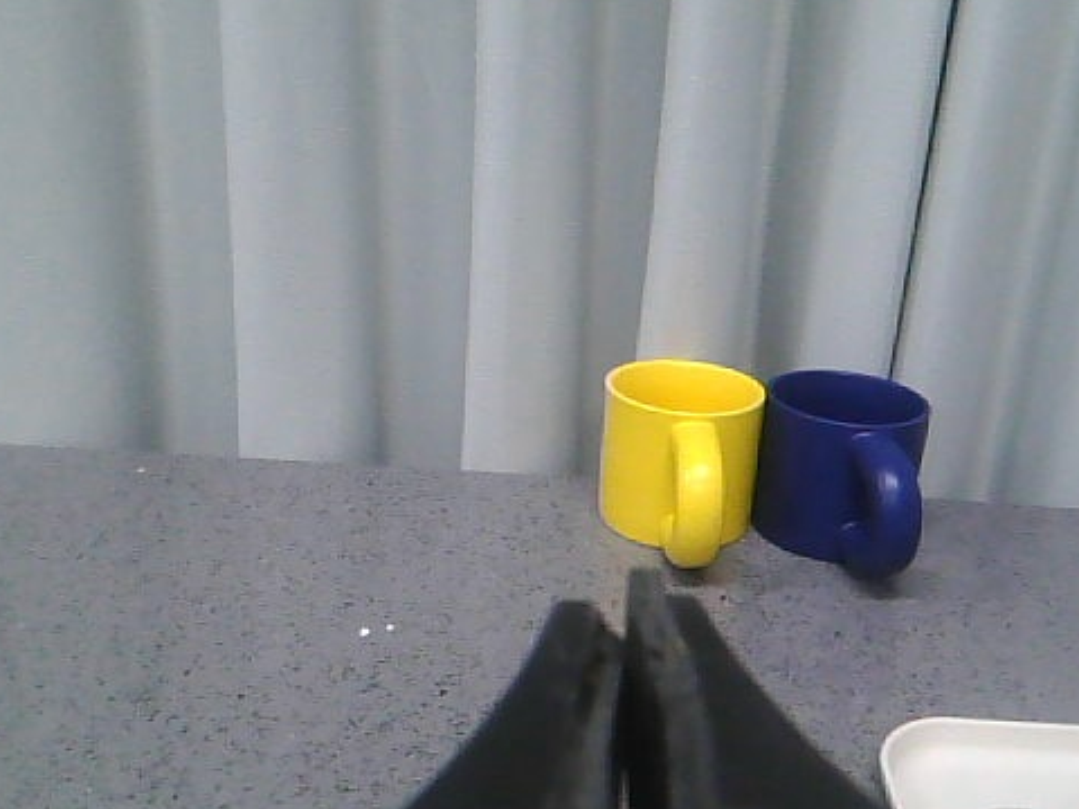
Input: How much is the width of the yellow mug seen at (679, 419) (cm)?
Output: 8.4 centimetres.
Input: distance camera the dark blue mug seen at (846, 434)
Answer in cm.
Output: 56.9 centimetres.
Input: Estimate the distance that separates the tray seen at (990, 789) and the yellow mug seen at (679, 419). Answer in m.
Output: 0.231 metres.
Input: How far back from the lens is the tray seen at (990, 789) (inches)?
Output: 16.9 inches.
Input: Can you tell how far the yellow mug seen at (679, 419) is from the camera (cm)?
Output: 57.2 centimetres.
